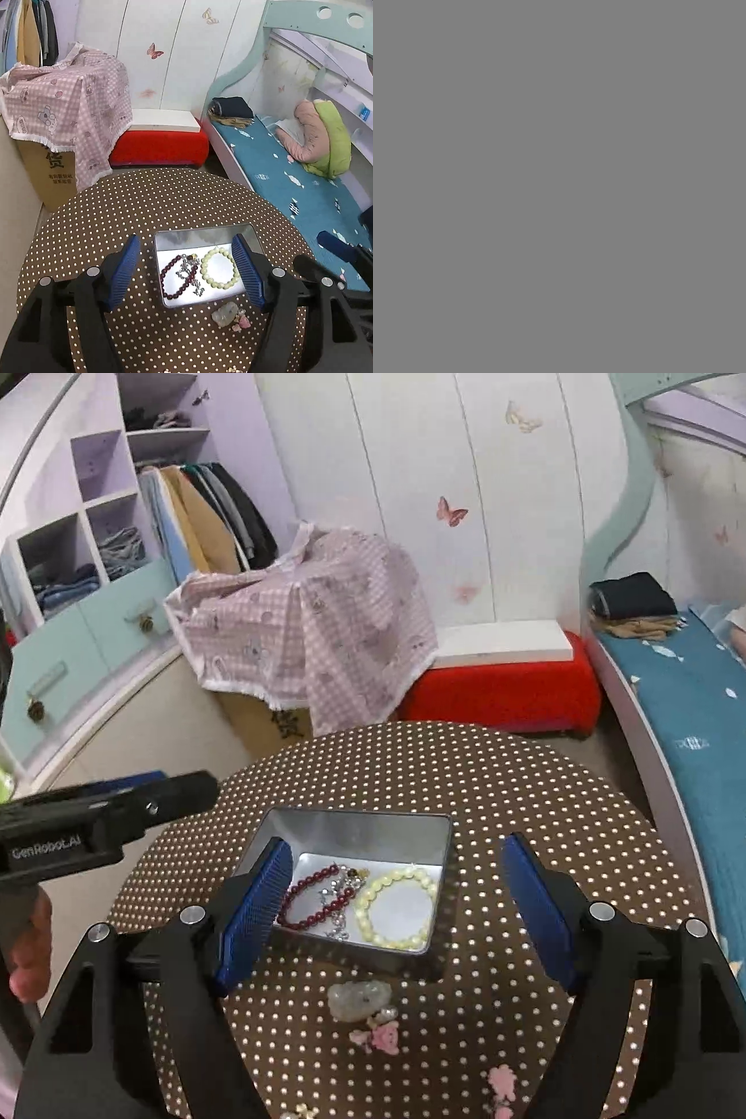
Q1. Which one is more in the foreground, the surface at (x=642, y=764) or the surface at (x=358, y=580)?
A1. surface at (x=642, y=764)

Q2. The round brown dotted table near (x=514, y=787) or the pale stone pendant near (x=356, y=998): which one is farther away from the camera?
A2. round brown dotted table

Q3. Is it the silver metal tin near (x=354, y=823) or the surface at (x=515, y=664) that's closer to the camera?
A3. silver metal tin near (x=354, y=823)

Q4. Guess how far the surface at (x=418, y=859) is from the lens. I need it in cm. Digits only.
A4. 27

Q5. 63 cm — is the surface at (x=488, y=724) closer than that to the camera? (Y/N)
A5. N.

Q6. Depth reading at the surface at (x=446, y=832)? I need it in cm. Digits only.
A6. 23

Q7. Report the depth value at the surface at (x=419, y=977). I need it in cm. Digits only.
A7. 19

